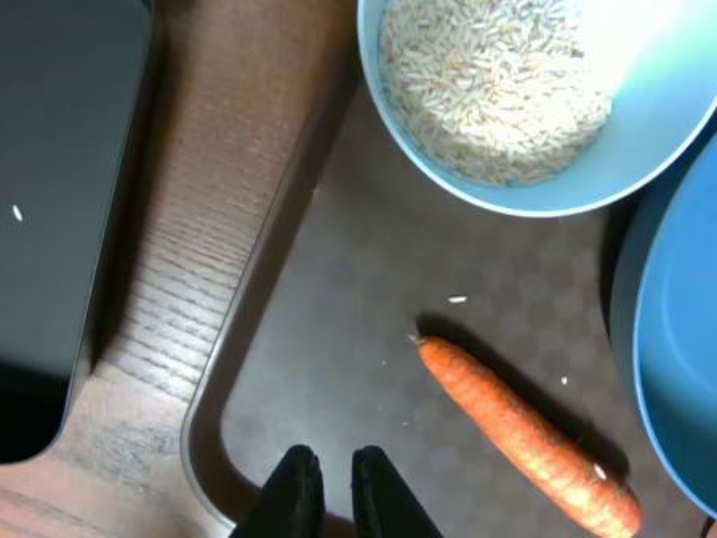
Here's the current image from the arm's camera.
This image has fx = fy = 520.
Which is farther from the gripper's fingertips, the pale-blue bowl at (x=663, y=96) or the orange carrot? The pale-blue bowl.
Answer right or left: where is the orange carrot relative to the brown serving tray at (x=327, y=305) in the photo? Right.
Toward the brown serving tray at (x=327, y=305), does the orange carrot need to move up or down in the image? Up.
So if the arm pushes the gripper 17 centimeters forward, do the fingertips end up past the brown serving tray at (x=327, y=305) or not? (Y/N) Y.
